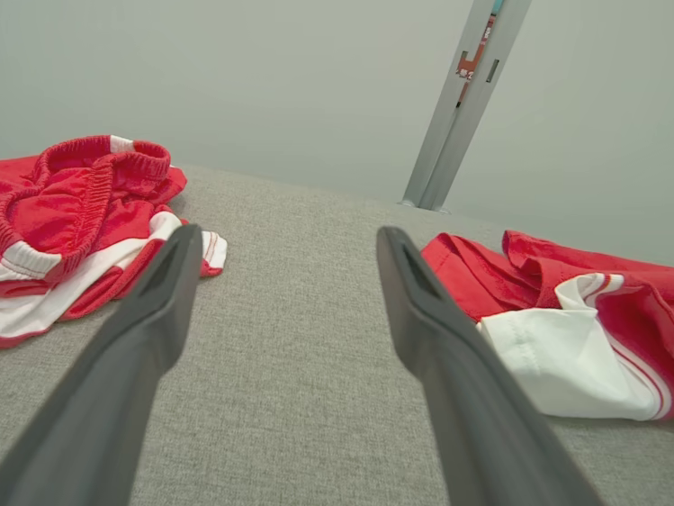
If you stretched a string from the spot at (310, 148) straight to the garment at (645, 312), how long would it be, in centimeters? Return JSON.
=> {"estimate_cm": 53.9}
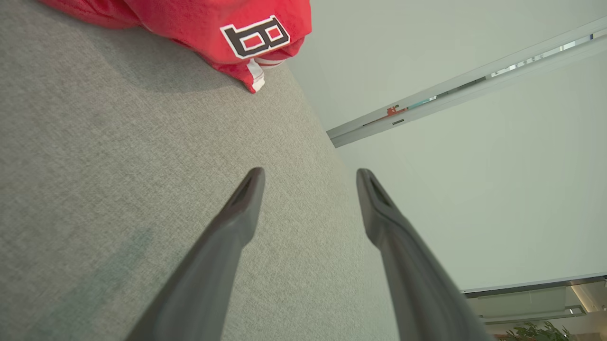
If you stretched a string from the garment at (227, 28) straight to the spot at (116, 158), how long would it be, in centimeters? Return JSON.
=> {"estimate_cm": 10.7}
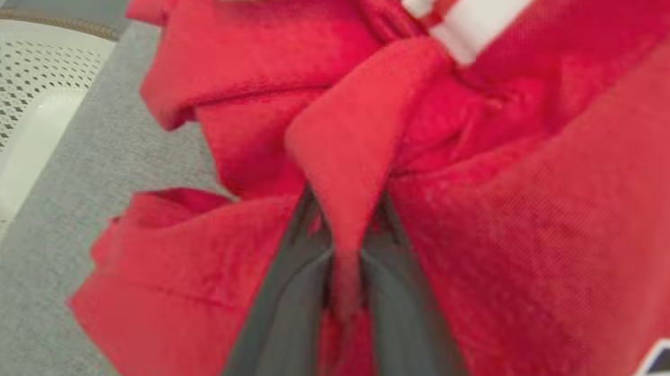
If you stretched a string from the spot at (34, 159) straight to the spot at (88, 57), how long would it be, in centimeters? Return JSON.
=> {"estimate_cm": 15.9}
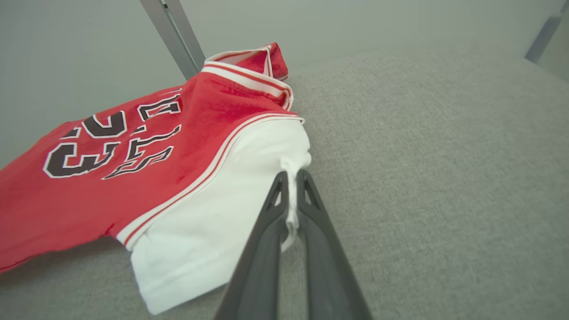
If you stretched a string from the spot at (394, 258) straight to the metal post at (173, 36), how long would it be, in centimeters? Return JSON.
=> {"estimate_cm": 60.1}
